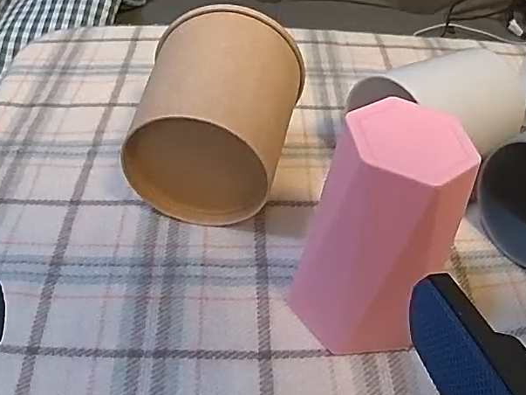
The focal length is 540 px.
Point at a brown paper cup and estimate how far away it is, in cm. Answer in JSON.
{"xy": [203, 143], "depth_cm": 24.6}
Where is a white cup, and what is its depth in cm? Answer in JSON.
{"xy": [469, 85], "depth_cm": 27.1}
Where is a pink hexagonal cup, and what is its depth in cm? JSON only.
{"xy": [401, 176], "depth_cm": 16.8}
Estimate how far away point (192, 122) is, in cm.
23.3
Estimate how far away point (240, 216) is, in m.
0.270
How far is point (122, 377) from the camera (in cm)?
20.4
